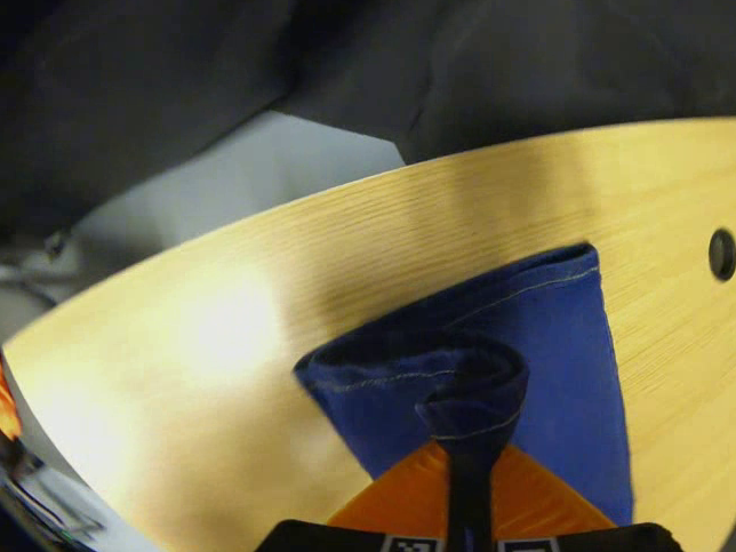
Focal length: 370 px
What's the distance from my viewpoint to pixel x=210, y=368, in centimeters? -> Roughly 21.8 cm from the viewpoint.
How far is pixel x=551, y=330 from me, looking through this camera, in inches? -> Its depth is about 8.8 in.
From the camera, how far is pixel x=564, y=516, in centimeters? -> Pixel x=564, y=516 sits about 6.9 cm away.
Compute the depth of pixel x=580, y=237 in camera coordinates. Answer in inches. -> 8.9 in from the camera.
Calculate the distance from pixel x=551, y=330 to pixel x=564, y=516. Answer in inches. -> Close to 6.9 in.
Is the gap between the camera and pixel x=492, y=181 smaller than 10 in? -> Yes
